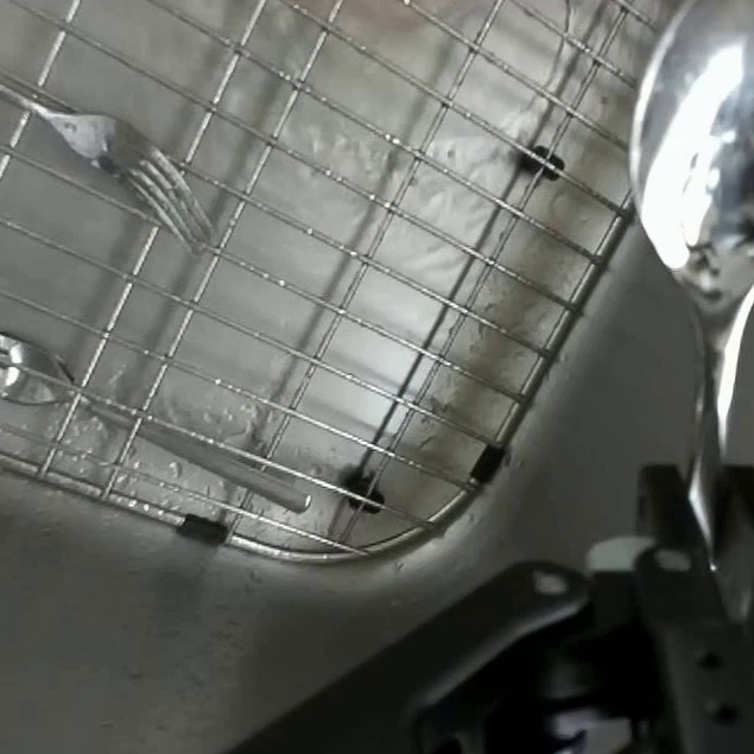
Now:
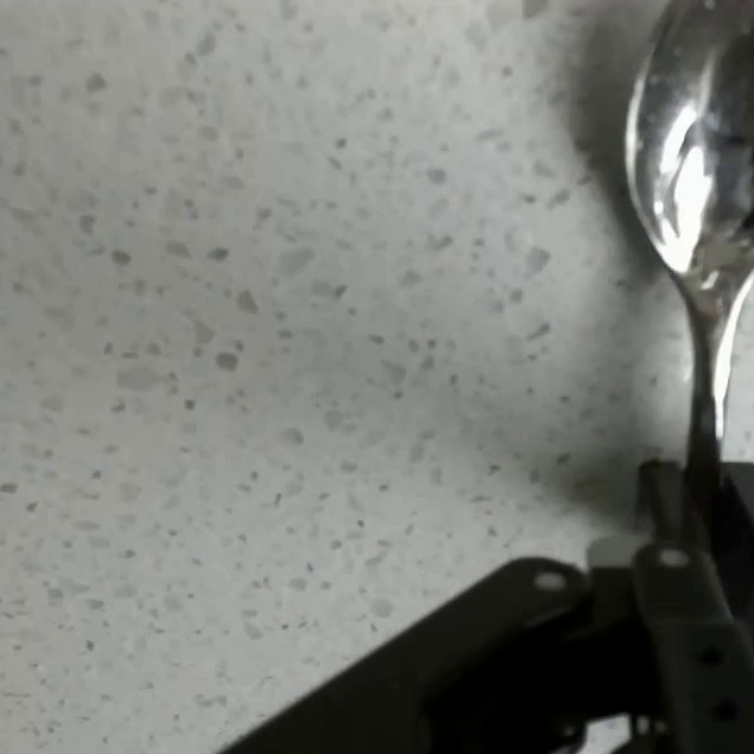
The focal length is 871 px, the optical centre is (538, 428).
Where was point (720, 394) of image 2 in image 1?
moved
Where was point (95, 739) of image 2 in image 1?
out of view
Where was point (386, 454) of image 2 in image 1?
out of view
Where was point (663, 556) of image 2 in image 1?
on the gripper
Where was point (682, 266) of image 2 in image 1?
moved
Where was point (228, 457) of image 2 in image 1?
out of view
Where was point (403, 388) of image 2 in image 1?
out of view
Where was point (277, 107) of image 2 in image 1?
out of view
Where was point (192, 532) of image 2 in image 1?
out of view
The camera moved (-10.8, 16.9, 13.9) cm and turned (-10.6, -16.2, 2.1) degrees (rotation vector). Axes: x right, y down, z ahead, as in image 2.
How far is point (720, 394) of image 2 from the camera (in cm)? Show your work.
In image 1: it moved, so can't triangulate
Depth ~ 15.8 cm
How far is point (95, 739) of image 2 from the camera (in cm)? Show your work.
In image 1: out of view, so can't triangulate
Depth ~ 19.9 cm
